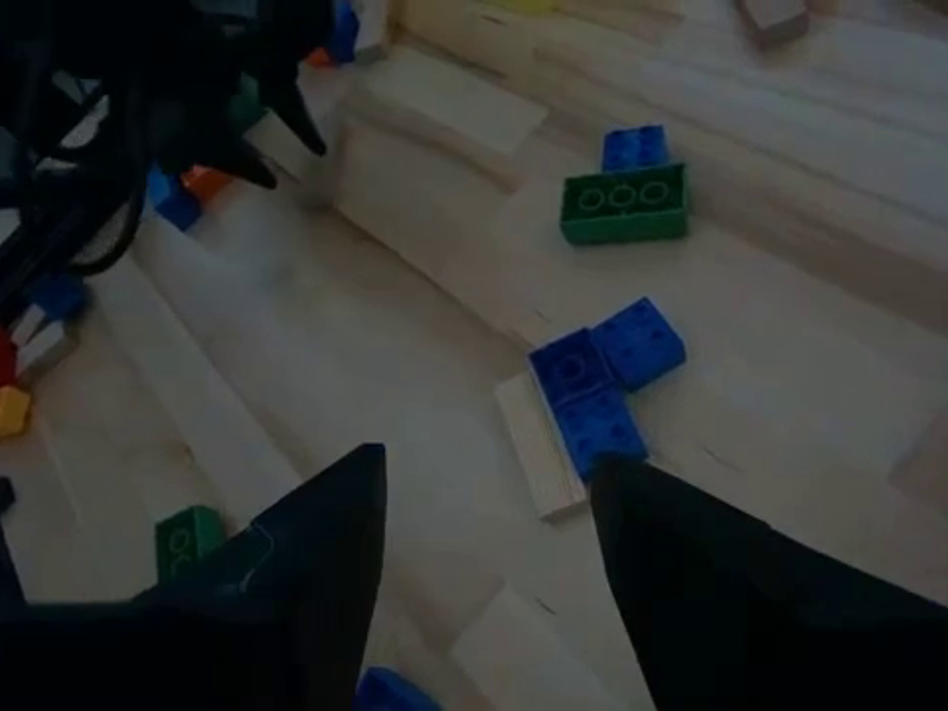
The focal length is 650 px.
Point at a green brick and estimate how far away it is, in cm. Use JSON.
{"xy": [621, 206], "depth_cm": 33.5}
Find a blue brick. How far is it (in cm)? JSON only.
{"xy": [638, 342], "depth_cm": 30.2}
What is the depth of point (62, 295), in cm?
52.0
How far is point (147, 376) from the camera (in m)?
0.47
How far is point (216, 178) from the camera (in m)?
0.52
